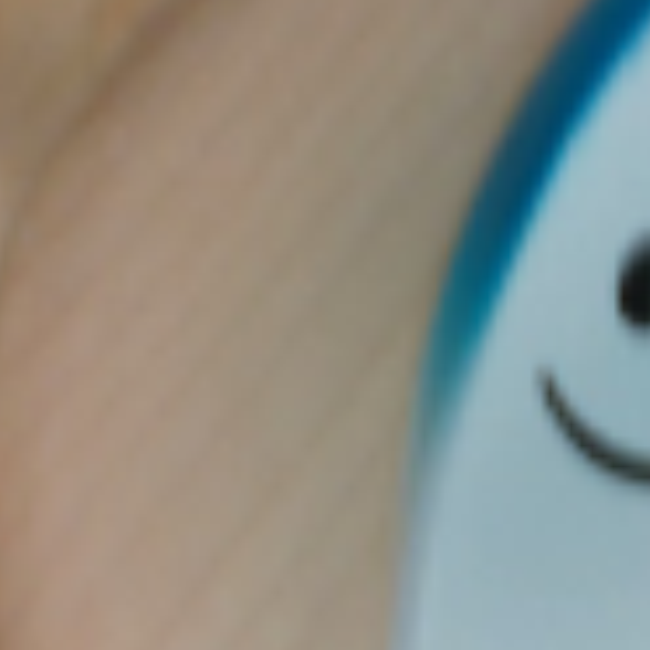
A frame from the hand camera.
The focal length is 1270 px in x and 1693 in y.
Prompt: Depth reading at the spot at [5, 539]?
Options: 18.3 cm | 30.8 cm | 51.8 cm | 10.9 cm
Response: 10.9 cm

Prompt: How far into the scene is the tan round plate near [214, 550], counting from the camera?
Options: 10.9 cm | 5.9 cm
Response: 10.9 cm

Prompt: Estimate the distance between the camera and the spot at [382, 235].
Options: 6.2 cm | 9.9 cm
Response: 9.9 cm

Prompt: For this photo, is the spot at [89, 644] or the spot at [571, 5] closer to the camera?
Options: the spot at [89, 644] | the spot at [571, 5]
Response: the spot at [571, 5]

Prompt: Range to the spot at [277, 47]?
Options: 5.5 cm | 9.4 cm | 1.9 cm | 3.3 cm
Response: 9.4 cm

Prompt: Say whether the spot at [330, 68] is located less than 20 cm from the camera that shot this.
Options: No | Yes
Response: Yes

Prompt: What's the depth to the spot at [110, 214]?
Options: 5.6 cm | 30.1 cm | 17.2 cm | 9.8 cm
Response: 9.8 cm

